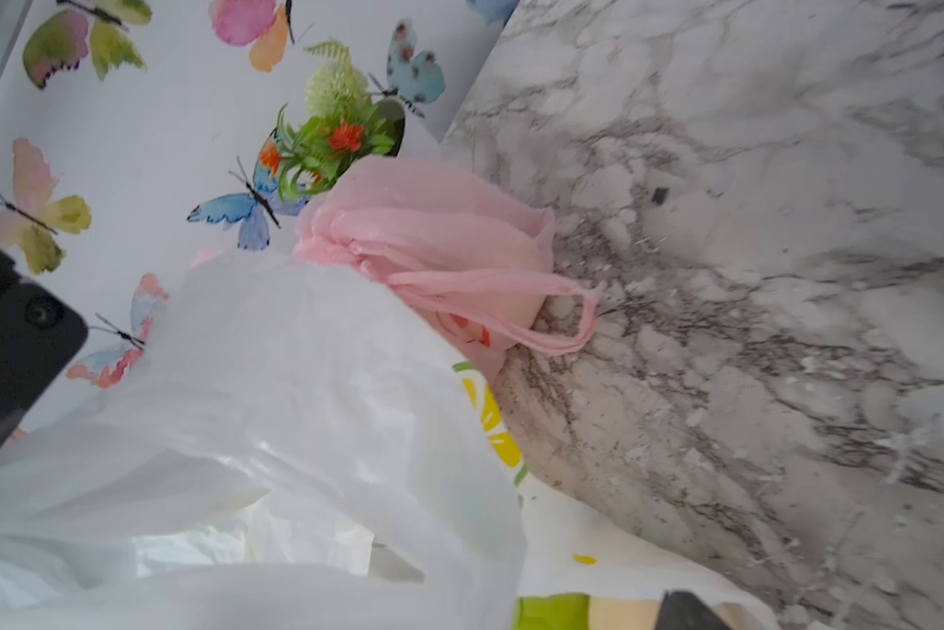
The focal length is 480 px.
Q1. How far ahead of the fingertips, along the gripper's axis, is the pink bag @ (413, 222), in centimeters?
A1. 27.6cm

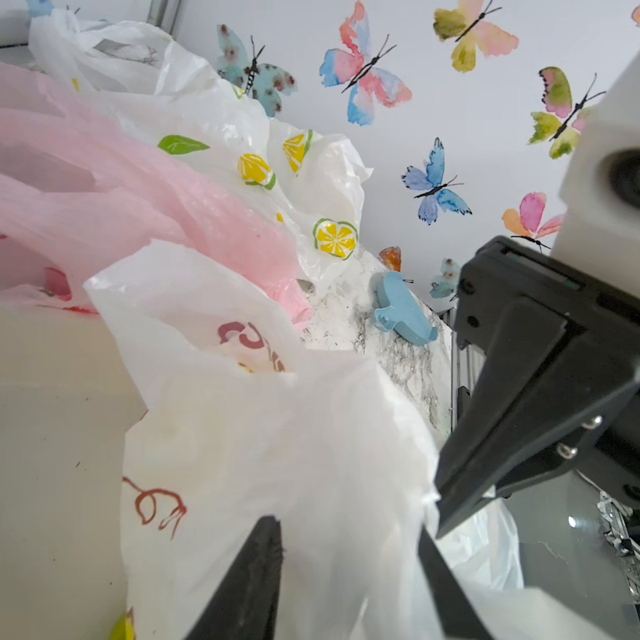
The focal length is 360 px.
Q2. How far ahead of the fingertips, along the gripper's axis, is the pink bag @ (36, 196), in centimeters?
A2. 12.5cm

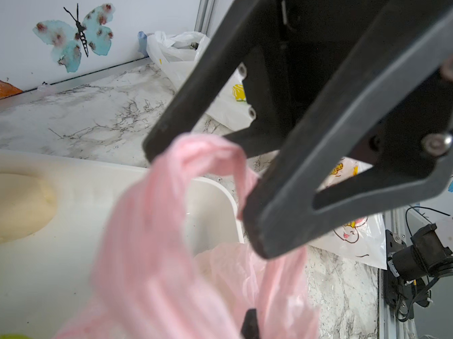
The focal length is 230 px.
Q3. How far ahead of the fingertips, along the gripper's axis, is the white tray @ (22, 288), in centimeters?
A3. 11.1cm

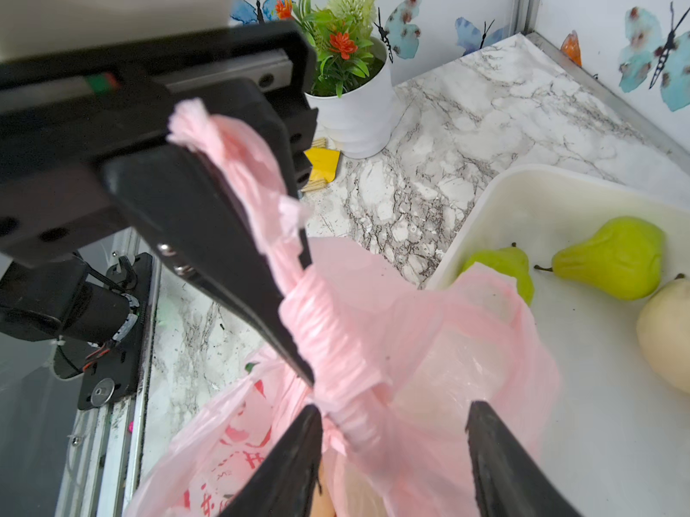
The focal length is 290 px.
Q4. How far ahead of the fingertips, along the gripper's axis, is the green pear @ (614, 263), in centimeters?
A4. 17.1cm

